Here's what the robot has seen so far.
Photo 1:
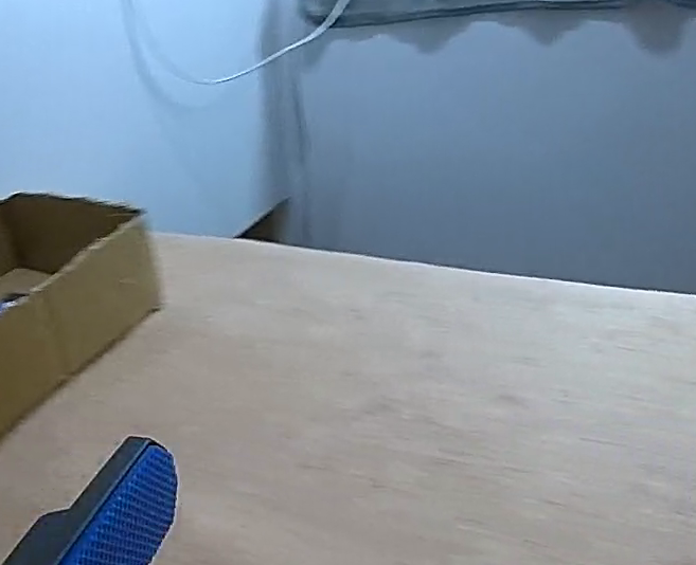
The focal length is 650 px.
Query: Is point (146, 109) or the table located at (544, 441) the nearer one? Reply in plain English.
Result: The table located at (544, 441) is closer to the camera.
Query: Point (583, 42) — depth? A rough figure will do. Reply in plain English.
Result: Somewhere near 28 inches.
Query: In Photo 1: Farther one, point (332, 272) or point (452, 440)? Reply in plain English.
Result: That would be point (332, 272).
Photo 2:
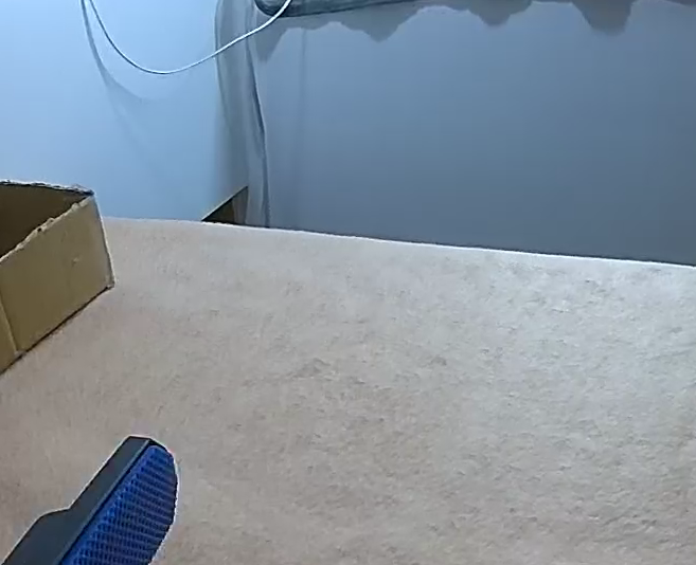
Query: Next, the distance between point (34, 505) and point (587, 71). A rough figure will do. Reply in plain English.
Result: 29 inches
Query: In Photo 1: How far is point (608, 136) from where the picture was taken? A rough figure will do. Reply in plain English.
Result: 29 inches.
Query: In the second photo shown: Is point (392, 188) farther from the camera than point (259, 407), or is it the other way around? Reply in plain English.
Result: Point (392, 188) sits farther back.
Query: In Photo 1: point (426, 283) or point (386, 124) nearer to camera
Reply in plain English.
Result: Point (426, 283) is closer to the camera.
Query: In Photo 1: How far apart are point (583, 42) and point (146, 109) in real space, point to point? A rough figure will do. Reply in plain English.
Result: Best guess: 20 inches.
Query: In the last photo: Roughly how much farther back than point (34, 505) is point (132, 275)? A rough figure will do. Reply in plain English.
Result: Point (132, 275) is 7 inches farther back.
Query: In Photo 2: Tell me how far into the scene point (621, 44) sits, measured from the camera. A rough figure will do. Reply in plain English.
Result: I'd say 27 inches.
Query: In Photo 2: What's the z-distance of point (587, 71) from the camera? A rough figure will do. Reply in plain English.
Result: I'd estimate 28 inches.
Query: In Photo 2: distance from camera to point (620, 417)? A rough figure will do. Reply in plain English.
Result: That's 11 inches.
